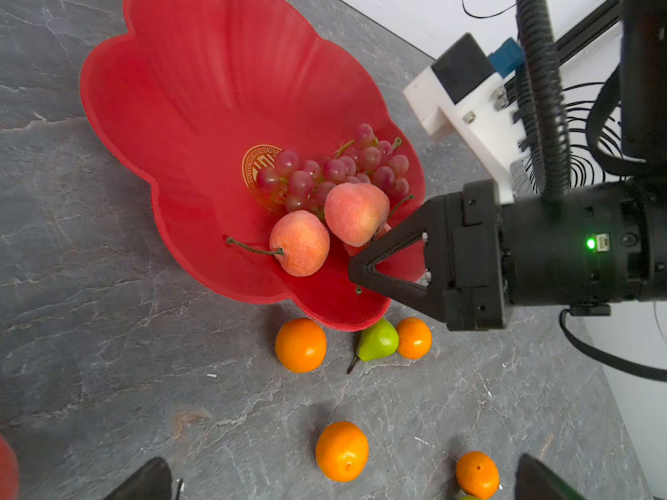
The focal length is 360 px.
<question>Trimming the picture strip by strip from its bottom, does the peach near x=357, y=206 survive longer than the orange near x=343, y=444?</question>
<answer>yes</answer>
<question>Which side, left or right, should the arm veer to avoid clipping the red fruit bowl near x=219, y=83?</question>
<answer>right</answer>
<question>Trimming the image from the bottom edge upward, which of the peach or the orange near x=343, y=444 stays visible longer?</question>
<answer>the peach</answer>
